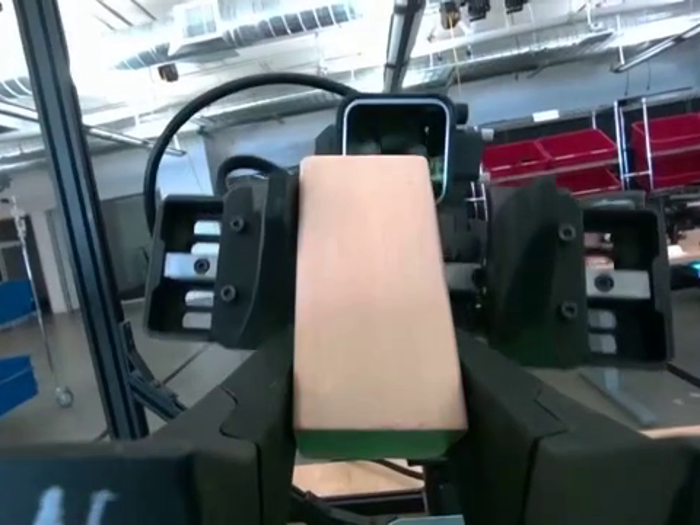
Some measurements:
camera to the spot at (409, 139) distance pls
(A) 40.2 cm (B) 20.7 cm

B

How far is it from the spot at (588, 38) over to the spot at (148, 411)?
(A) 1386.8 cm (B) 464.2 cm (C) 802.4 cm

B

Tell me the distance between the spot at (638, 245) and the spot at (76, 174).
(A) 83.5 cm (B) 48.9 cm

B

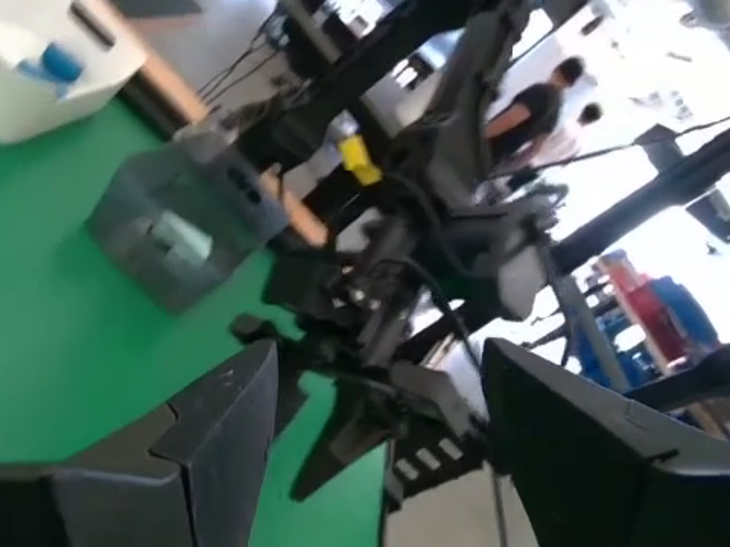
camera to the spot at (336, 93) distance pls
(A) 57.0 cm (B) 91.9 cm

A

How far is it from the spot at (616, 485) over to the spot at (336, 93)?
(A) 56.2 cm (B) 16.2 cm (C) 104.7 cm (D) 30.1 cm

A

Tell me the distance between the spot at (47, 292) and the spot at (19, 119).
(A) 15.5 cm (B) 33.5 cm

A

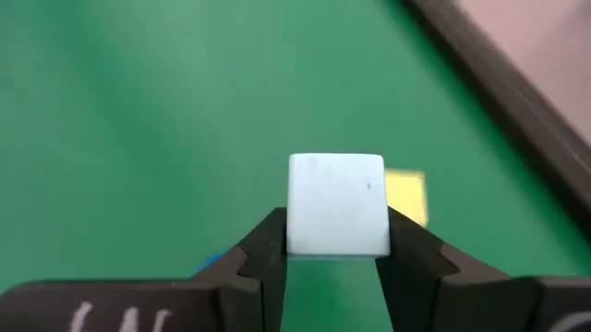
camera to the spot at (29, 74) distance pls
(A) 41.0 cm (B) 21.0 cm

B

How far is it from the spot at (501, 78) over to the spot at (29, 74)?
(A) 10.8 cm (B) 33.5 cm (C) 6.1 cm (D) 19.0 cm

B

Tell me the distance between the spot at (367, 253) and the spot at (373, 121).
(A) 13.8 cm (B) 9.7 cm

A

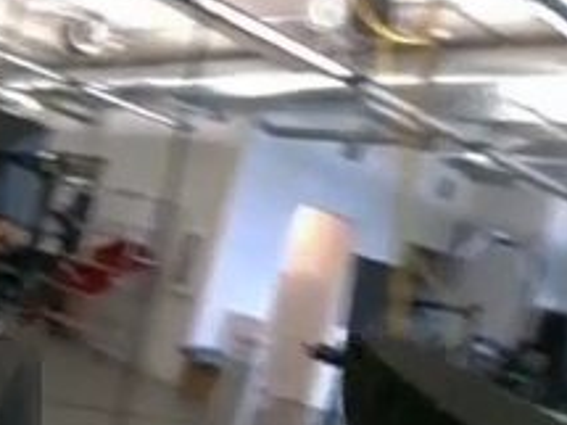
camera to the spot at (188, 209) distance pls
(A) 1279.5 cm (B) 598.8 cm (C) 2733.9 cm (D) 5841.7 cm

B

How far is it from the spot at (54, 362) over to the spot at (544, 141)?
(A) 345.7 cm (B) 640.8 cm (C) 1187.7 cm

A

Tell me the distance between the spot at (96, 180) and the spot at (420, 22).
(A) 264.1 cm (B) 482.2 cm

A

